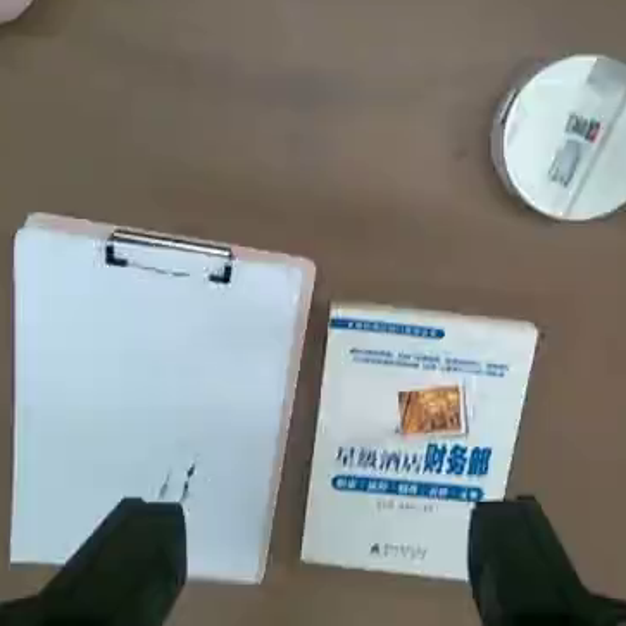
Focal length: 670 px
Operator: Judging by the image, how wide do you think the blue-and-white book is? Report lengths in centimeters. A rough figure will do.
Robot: 17
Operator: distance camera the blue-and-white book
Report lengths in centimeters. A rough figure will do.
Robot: 56
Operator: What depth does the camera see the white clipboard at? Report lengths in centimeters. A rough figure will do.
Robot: 55
